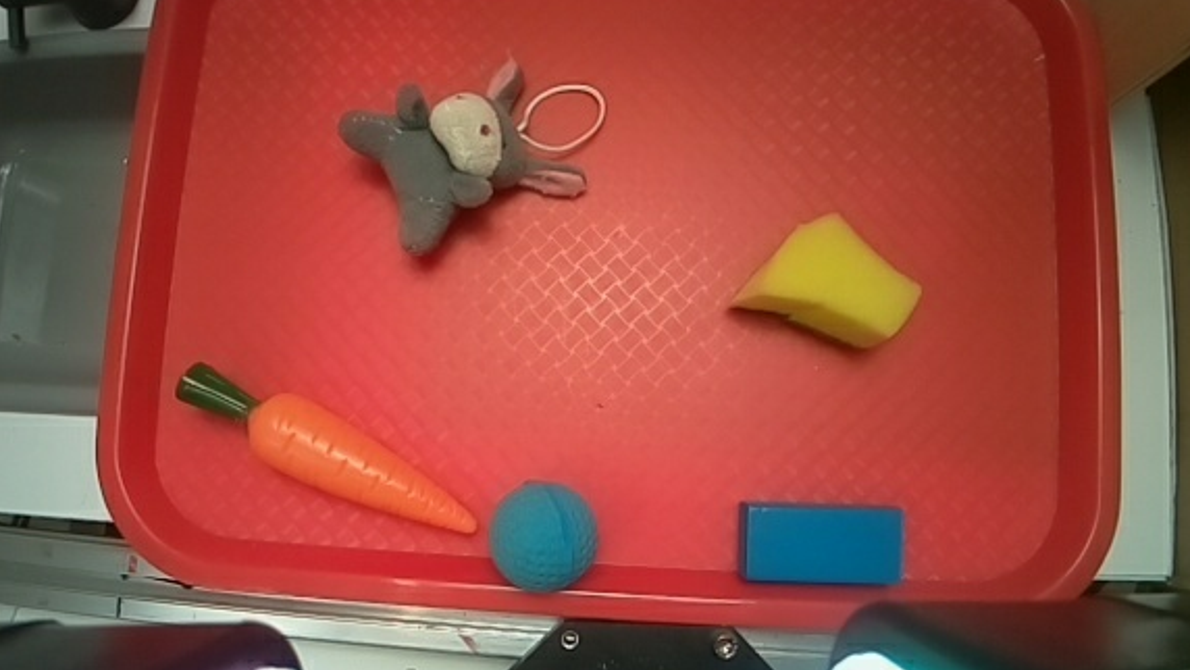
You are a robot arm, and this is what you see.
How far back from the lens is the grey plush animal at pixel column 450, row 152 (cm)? Its depth is about 26.3 centimeters.
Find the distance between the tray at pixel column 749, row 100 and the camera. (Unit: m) It's roughly 0.291 meters from the lens.
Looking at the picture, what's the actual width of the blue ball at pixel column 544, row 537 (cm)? Close to 4.0 centimeters.
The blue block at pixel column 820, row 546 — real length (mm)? Maybe 65 millimeters.
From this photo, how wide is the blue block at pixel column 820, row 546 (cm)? Close to 3.1 centimeters.
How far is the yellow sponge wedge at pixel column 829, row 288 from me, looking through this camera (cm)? About 26.3 centimeters.
